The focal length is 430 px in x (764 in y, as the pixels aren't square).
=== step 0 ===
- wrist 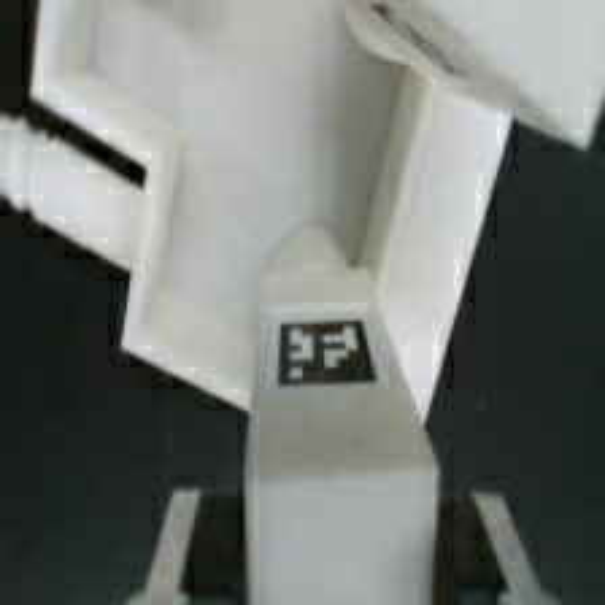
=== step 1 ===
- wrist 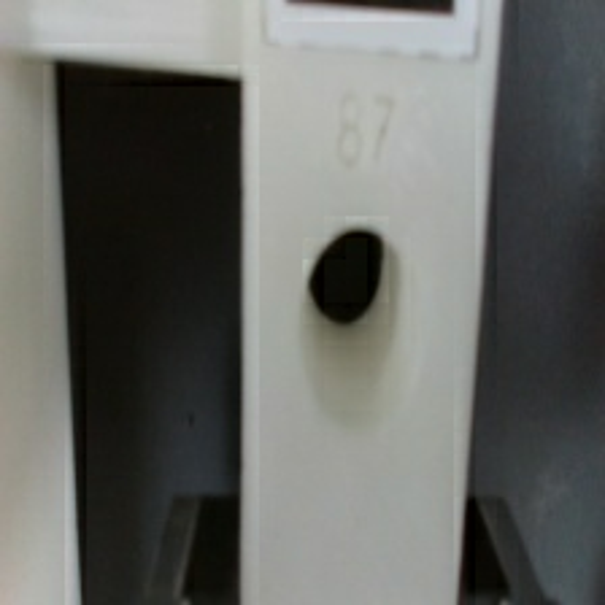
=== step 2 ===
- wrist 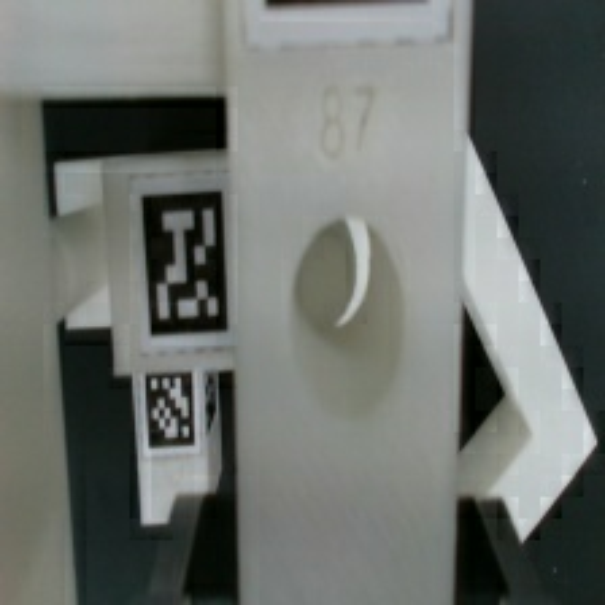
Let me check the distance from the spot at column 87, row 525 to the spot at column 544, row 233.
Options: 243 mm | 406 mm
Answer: 243 mm
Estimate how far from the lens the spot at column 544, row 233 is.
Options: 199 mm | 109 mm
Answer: 199 mm
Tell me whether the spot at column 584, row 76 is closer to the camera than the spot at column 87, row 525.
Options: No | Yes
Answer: Yes
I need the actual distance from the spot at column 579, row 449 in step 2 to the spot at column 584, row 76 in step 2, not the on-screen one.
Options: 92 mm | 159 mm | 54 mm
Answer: 92 mm
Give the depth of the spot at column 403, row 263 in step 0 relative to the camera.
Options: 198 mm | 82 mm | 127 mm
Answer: 127 mm
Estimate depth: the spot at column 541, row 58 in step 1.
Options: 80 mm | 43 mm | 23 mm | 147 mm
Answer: 80 mm
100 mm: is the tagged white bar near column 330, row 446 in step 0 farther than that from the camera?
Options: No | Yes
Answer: No
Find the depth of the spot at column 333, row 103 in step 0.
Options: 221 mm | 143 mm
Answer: 143 mm
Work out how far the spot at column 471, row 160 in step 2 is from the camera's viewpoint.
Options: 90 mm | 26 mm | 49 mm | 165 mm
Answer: 165 mm
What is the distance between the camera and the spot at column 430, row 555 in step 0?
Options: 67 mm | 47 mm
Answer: 67 mm
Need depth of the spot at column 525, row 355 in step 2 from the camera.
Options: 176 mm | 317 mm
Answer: 176 mm
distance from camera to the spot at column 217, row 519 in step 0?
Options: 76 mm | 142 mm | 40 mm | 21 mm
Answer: 76 mm
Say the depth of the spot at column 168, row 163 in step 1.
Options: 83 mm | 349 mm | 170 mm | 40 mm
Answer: 83 mm
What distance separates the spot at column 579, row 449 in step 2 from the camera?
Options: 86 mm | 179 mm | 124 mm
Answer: 179 mm
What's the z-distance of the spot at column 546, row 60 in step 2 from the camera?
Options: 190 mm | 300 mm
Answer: 190 mm
